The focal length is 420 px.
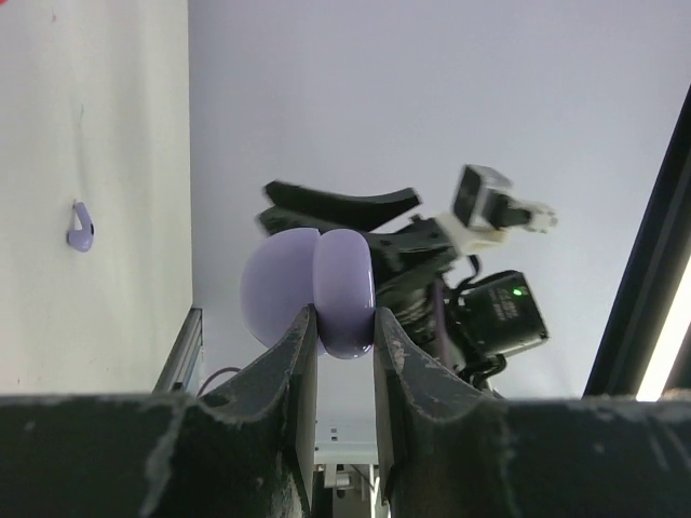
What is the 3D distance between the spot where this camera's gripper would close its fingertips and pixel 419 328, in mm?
182

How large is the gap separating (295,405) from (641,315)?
2.71 meters

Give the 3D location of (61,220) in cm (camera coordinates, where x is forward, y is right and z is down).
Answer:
(25.8, -18.1, -2.3)

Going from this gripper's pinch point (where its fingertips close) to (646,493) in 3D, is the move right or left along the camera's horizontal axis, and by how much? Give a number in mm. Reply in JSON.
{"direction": "right", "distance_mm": 24}

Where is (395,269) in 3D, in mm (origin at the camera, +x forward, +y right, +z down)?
(273, 28, 7)

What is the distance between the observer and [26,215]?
221 mm

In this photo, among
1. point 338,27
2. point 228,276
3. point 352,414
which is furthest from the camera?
point 352,414

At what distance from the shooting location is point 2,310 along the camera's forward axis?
20.5 centimetres

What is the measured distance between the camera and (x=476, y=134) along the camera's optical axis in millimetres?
775

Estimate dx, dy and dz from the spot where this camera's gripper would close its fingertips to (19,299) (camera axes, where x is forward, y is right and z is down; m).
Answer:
(0.070, -0.173, 0.003)

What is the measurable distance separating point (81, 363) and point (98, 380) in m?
0.04

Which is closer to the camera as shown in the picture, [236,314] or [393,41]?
[393,41]

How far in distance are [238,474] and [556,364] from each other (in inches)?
43.41

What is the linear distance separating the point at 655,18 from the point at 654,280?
1850 millimetres

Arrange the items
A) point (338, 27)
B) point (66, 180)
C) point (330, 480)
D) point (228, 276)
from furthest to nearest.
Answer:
point (330, 480) > point (228, 276) > point (338, 27) > point (66, 180)

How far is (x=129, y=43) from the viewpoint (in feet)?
1.18

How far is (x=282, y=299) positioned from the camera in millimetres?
155

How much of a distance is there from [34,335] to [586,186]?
92.1cm

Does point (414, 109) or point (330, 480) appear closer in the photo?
point (414, 109)

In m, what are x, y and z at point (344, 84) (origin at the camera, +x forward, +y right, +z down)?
(0.706, -0.013, -0.292)

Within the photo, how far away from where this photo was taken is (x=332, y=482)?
1144 mm

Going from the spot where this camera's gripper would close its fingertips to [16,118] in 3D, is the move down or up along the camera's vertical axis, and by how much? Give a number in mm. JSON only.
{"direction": "up", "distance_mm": 89}

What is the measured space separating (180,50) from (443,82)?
0.43 metres

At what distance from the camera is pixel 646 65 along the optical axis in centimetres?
78.5

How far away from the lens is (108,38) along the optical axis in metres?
0.32

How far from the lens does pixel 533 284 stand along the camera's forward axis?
913 millimetres

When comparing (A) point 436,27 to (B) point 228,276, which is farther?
(B) point 228,276
